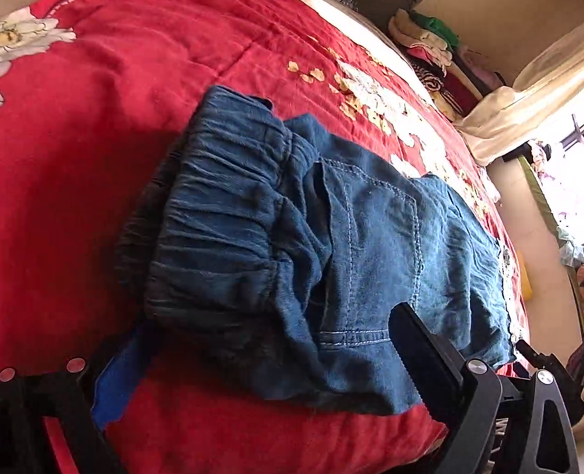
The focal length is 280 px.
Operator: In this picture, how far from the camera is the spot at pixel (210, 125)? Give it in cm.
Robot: 10cm.
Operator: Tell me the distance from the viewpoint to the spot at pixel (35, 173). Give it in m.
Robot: 0.08m.
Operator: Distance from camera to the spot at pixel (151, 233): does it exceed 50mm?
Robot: Yes.
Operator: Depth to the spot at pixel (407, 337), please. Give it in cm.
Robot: 9cm.
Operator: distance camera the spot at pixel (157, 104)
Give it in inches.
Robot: 5in.
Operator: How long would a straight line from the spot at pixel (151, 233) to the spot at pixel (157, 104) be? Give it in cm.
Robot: 9cm.
